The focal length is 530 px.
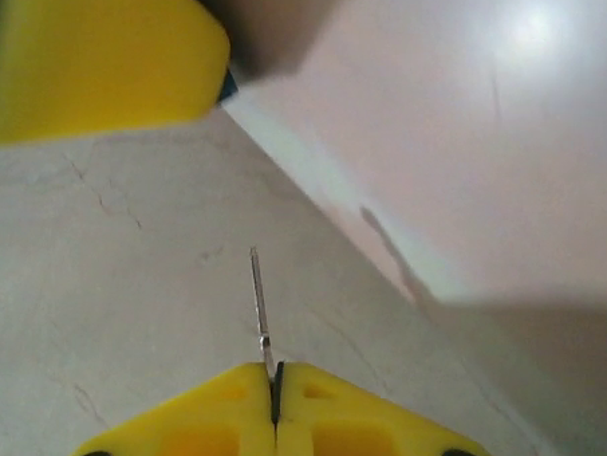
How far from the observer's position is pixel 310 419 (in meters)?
0.074

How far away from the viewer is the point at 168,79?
7.6 centimetres

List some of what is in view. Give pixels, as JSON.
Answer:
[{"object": "key", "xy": [260, 307]}]

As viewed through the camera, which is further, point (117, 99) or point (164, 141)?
point (164, 141)

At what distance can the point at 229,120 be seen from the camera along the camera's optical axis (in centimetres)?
21.7

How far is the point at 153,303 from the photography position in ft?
0.657

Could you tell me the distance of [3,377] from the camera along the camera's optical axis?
0.713 feet

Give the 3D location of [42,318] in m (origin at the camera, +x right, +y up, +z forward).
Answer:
(-0.112, -0.039, 0.220)

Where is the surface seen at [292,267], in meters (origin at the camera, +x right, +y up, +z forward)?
(-0.004, -0.013, 0.183)

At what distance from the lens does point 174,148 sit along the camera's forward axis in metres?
0.224

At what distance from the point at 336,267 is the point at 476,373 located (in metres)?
0.052

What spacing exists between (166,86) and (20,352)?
0.189 metres

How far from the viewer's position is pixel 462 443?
2.70 inches

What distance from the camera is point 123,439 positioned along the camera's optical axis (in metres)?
0.068

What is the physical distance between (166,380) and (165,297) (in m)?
0.030

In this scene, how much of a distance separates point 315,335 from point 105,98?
0.120 m

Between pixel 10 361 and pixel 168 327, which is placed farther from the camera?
pixel 10 361

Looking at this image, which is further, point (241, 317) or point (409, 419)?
point (241, 317)
